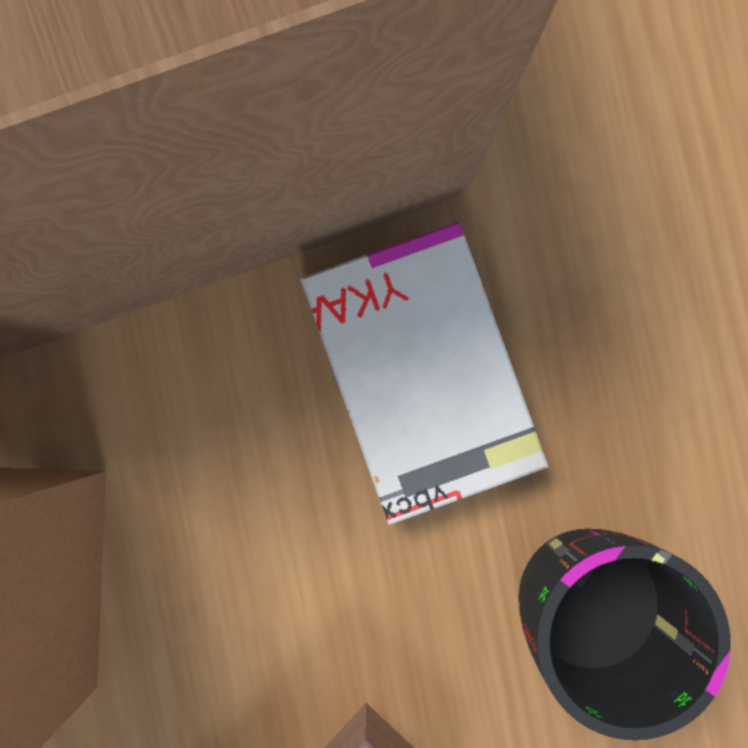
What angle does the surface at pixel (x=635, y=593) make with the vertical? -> approx. 90 deg
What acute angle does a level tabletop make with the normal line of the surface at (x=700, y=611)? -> approx. 1 deg
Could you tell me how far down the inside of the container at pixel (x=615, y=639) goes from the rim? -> approx. 0.042 m
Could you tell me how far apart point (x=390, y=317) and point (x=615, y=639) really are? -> approx. 0.121 m
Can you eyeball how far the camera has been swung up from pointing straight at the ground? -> approx. 1 deg
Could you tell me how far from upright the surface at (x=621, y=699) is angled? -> approx. 2 deg
